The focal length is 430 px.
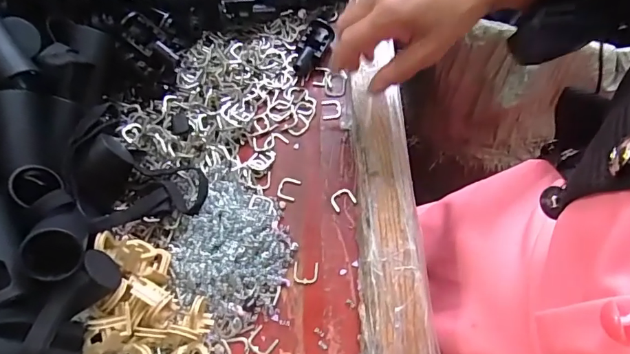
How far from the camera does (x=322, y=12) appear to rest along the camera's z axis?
1.461 feet

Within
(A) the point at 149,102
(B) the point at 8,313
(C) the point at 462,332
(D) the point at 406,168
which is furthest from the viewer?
(A) the point at 149,102

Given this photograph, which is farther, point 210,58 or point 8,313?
point 210,58

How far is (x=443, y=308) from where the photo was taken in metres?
0.346

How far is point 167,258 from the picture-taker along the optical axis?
330mm

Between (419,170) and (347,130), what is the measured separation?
30.4cm

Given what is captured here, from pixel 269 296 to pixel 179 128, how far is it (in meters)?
0.164

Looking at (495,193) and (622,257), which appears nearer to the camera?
(622,257)

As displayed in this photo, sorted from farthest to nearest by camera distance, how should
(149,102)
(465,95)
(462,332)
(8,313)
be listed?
(465,95), (149,102), (462,332), (8,313)

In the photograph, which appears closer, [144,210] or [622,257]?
[622,257]

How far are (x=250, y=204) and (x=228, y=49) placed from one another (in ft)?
0.521

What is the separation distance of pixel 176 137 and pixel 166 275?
120 millimetres

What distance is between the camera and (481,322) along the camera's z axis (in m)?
0.300

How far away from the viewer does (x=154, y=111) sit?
1.295 feet

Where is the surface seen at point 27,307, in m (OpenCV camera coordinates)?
(-0.167, 0.077, 0.261)

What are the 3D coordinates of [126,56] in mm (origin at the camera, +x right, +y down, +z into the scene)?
(-158, -101, 385)

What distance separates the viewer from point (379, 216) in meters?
0.340

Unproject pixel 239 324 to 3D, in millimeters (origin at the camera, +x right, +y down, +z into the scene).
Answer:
(-56, 110, 321)

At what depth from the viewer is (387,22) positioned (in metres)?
0.300

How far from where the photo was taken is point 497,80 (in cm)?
55.1

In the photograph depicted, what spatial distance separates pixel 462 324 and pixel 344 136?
18.5 centimetres

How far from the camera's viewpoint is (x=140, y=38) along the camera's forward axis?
1.301 ft
